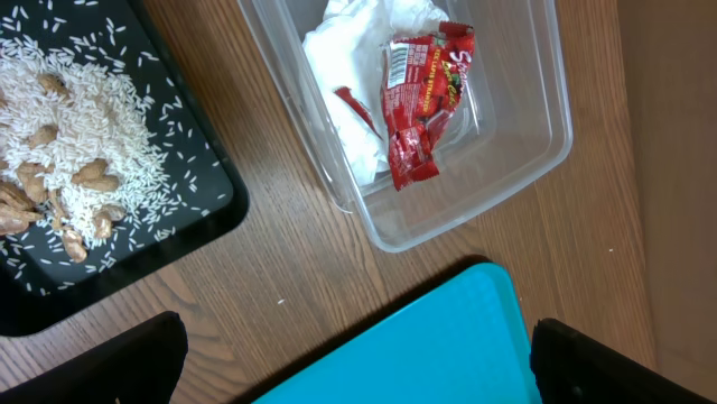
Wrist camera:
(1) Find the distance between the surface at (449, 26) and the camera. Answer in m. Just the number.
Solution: 0.258
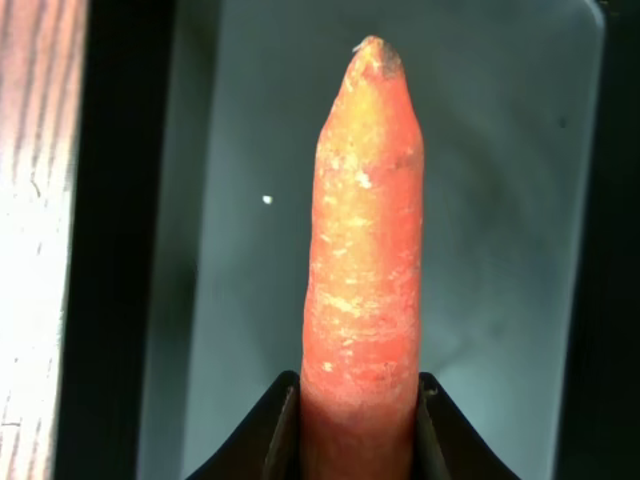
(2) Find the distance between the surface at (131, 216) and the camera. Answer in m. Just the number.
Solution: 0.156
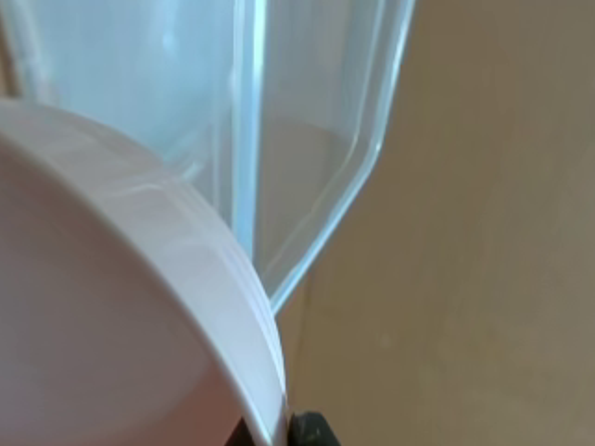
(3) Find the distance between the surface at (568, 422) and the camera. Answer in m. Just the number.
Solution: 0.772
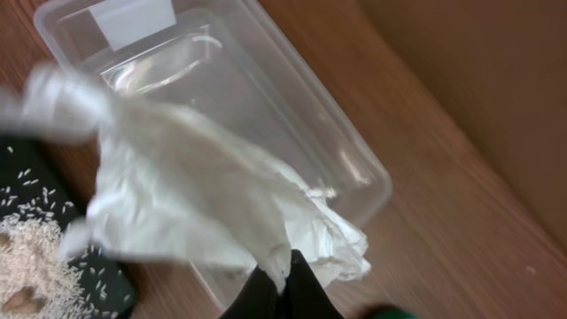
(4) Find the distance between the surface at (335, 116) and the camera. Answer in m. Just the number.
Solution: 0.282
